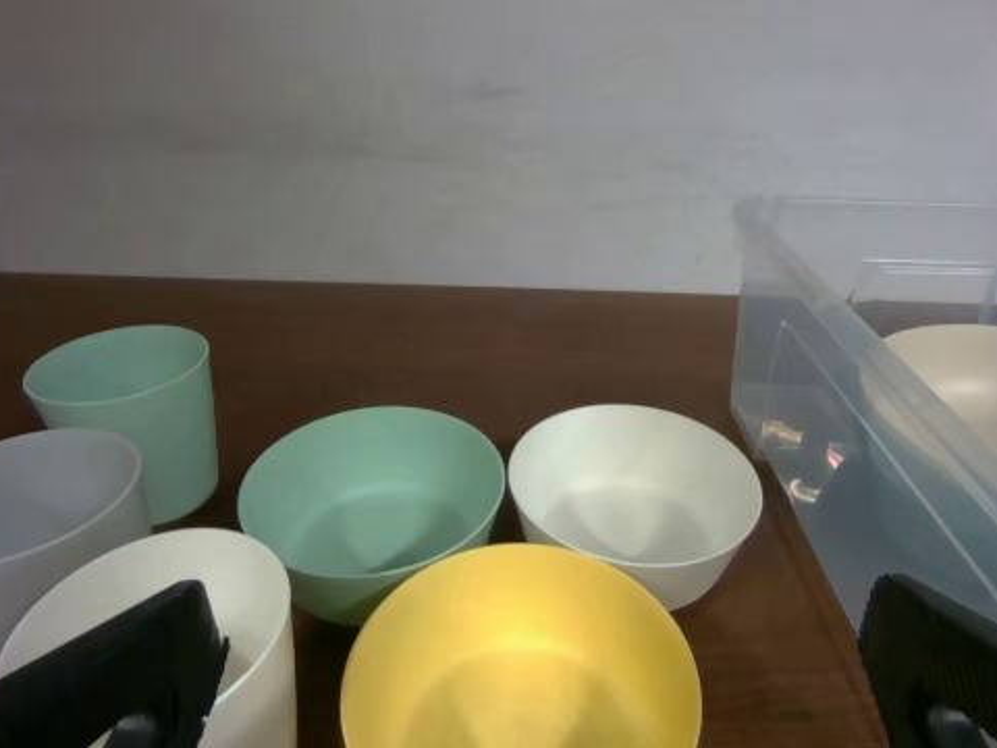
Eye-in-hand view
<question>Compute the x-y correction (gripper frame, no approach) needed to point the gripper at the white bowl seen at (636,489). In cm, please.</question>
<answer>The gripper should go 5.0 cm right and 15.1 cm down.</answer>
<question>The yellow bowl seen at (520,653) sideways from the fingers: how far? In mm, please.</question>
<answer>11 mm left, roughly.</answer>
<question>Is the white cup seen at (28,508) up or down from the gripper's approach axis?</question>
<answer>In gripper coordinates, the vertical direction toward the white cup seen at (28,508) is down.</answer>
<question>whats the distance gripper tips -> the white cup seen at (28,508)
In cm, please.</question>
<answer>Something like 27.9 cm.</answer>
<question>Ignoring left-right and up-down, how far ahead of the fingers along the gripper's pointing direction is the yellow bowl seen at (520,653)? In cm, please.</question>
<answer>Approx. 13.2 cm.</answer>
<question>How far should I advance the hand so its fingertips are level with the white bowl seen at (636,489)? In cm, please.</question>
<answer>24.1 cm.</answer>
